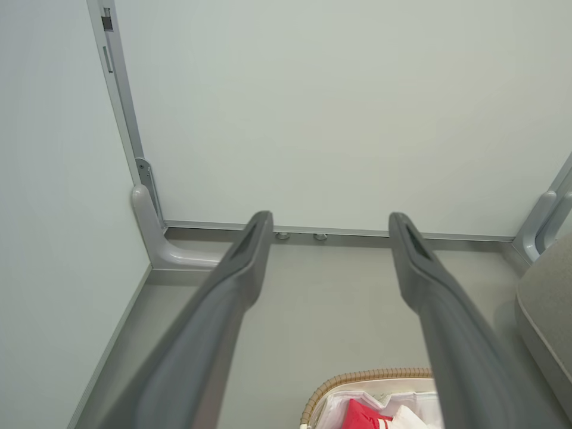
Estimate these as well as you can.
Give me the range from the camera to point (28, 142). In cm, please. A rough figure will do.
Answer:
The distance between the lens and point (28, 142) is 31 cm.
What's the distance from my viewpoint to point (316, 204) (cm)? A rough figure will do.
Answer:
In this image, the depth of point (316, 204) is roughly 69 cm.
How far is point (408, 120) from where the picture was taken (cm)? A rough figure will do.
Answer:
From where the picture was taken, point (408, 120) is about 56 cm away.
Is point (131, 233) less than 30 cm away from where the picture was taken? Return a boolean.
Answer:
False
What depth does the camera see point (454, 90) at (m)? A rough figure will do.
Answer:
The distance between the lens and point (454, 90) is 0.52 m.
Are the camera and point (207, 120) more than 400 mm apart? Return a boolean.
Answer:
True
